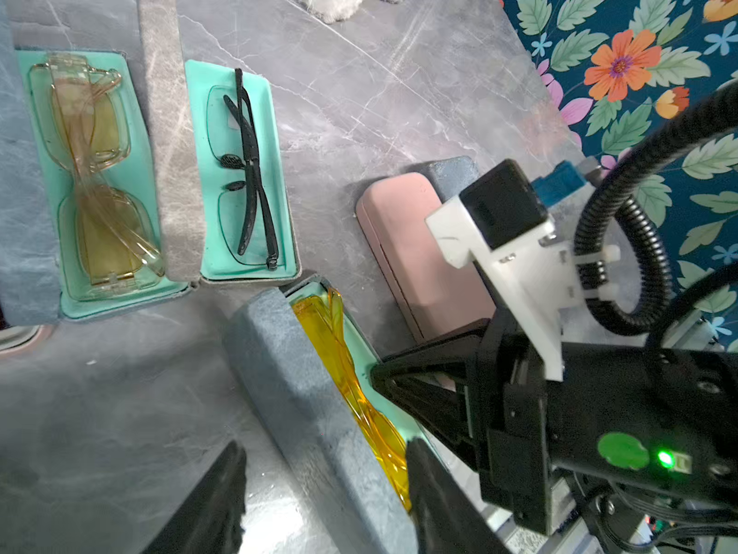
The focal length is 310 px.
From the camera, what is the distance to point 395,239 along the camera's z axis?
0.240 m

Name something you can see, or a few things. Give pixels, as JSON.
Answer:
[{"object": "glasses case", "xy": [315, 407]}]

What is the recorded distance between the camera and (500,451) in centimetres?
13.7

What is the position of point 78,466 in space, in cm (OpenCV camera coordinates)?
(-14.0, 8.6, 13.3)

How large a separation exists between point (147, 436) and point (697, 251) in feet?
2.379

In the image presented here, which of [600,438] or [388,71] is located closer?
[600,438]

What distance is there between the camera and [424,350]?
0.619 ft

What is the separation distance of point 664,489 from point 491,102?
1.435ft

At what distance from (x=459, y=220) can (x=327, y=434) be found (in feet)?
0.371

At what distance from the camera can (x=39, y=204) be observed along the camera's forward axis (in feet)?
0.314

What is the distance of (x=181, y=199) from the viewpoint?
117 millimetres

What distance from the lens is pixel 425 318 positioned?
238mm

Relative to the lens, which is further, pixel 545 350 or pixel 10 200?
pixel 545 350

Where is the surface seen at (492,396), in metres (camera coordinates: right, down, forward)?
(0.055, 0.051, 0.149)

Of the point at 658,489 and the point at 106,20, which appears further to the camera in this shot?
the point at 106,20

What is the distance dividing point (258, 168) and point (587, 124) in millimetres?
607

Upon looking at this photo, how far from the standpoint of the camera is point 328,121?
285 millimetres

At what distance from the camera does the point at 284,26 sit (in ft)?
0.969
